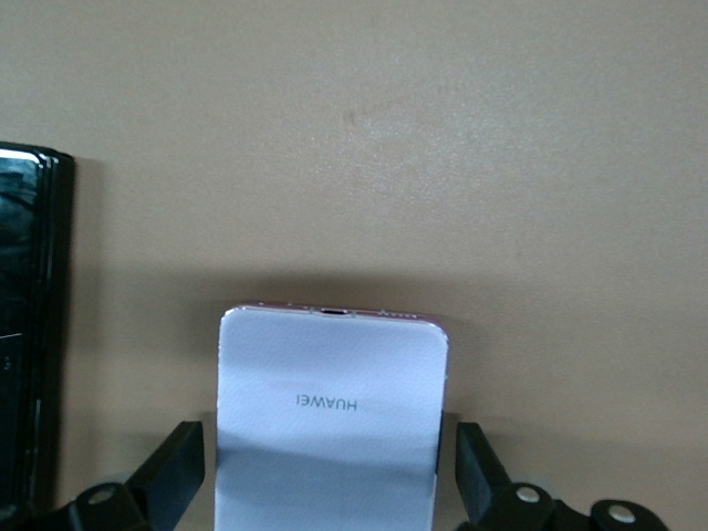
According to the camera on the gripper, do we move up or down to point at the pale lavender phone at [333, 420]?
up
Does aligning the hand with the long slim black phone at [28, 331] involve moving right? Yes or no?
no
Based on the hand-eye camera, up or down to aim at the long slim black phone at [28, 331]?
up
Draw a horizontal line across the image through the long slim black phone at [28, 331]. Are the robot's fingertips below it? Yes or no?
yes
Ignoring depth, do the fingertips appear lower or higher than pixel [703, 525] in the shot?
higher
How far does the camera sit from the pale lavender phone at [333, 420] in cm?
about 13.9 centimeters
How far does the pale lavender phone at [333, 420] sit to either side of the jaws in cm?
right 0.3 centimeters
